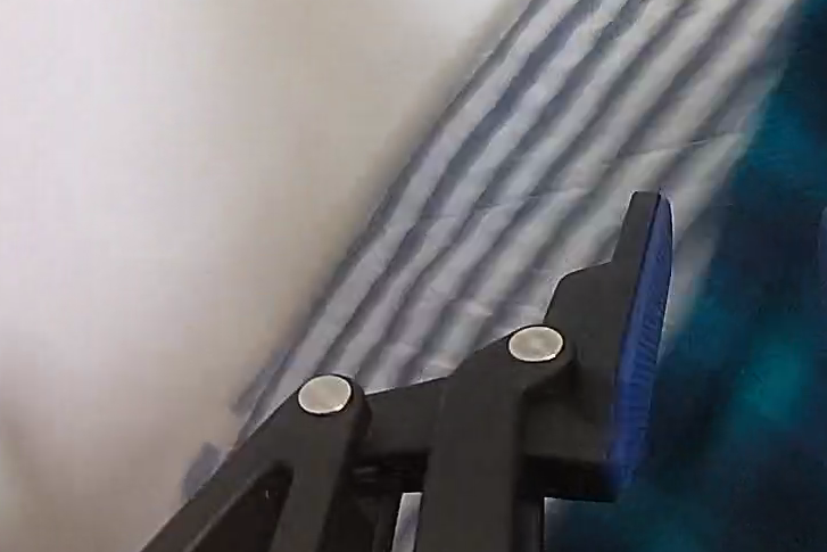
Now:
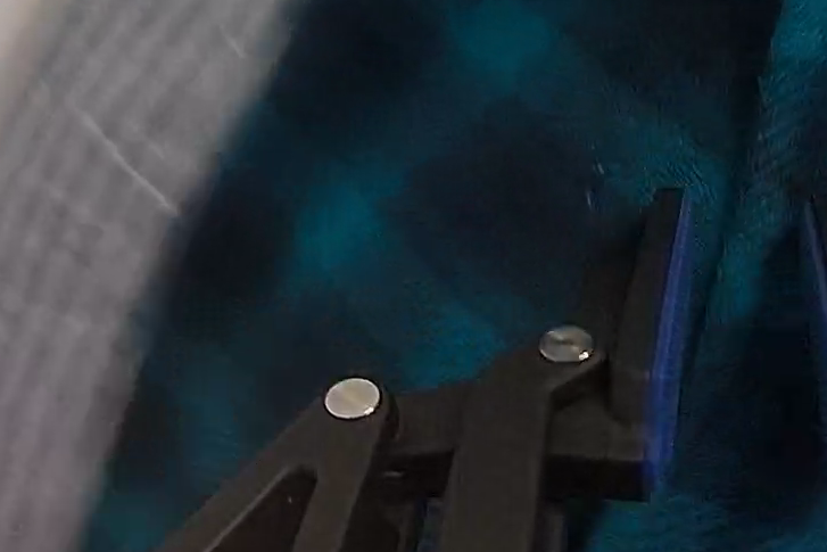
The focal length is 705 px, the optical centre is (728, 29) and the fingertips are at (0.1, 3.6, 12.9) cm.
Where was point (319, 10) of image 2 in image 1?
[741, 215]
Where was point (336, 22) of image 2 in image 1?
[759, 225]
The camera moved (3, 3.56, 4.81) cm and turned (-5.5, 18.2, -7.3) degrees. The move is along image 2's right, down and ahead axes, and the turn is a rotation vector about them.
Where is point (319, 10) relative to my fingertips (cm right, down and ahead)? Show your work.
Match in image 1: (741, 215)
Lens distortion: too large to triangulate
Depth ≈ 16.3 cm
Right of the camera ≈ -10.8 cm
Down from the camera ≈ -0.5 cm
Offset = (right, down, depth) - fingertips = (-10.8, -0.5, 16.3) - (0.1, 3.6, 12.9) = (-10.9, -4.1, 3.4) cm
Between the fingers? no
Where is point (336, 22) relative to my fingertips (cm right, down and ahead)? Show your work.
Match in image 1: (759, 225)
Lens distortion: too large to triangulate
Depth ≈ 16.1 cm
Right of the camera ≈ -10.1 cm
Down from the camera ≈ -0.2 cm
Offset = (right, down, depth) - fingertips = (-10.1, -0.2, 16.1) - (0.1, 3.6, 12.9) = (-10.2, -3.8, 3.2) cm
Between the fingers? no
